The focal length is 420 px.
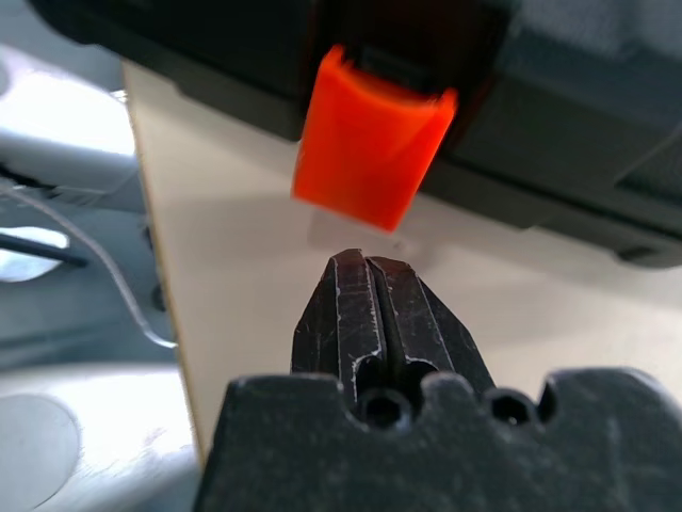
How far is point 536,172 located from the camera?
0.102 meters

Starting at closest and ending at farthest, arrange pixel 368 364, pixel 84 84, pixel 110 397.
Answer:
pixel 368 364
pixel 110 397
pixel 84 84

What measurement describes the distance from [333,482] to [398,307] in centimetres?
3.5

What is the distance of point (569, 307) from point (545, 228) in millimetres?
25

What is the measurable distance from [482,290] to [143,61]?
116 mm

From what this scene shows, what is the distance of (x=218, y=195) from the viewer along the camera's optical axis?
127 millimetres

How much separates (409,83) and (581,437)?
7.3 centimetres

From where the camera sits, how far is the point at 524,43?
0.081 metres

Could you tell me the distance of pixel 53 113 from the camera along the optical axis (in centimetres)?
30.2

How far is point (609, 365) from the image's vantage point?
0.421 ft

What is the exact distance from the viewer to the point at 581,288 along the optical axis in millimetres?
133

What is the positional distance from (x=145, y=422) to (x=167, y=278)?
0.190 metres

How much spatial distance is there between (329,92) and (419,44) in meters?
0.021

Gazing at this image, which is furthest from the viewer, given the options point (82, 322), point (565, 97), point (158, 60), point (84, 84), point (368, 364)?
point (82, 322)

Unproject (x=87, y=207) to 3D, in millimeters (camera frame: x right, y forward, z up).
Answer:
(-218, 367, 40)

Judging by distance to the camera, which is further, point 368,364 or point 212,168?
point 212,168

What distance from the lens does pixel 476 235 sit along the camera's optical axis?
131 mm

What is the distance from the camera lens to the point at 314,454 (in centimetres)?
4.5

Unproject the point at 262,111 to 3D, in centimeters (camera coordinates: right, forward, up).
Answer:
(-2.0, 11.5, 3.8)

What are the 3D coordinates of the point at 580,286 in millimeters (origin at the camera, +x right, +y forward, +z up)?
(76, 133, -10)

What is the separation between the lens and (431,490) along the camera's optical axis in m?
0.042

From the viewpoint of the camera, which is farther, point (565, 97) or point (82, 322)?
point (82, 322)
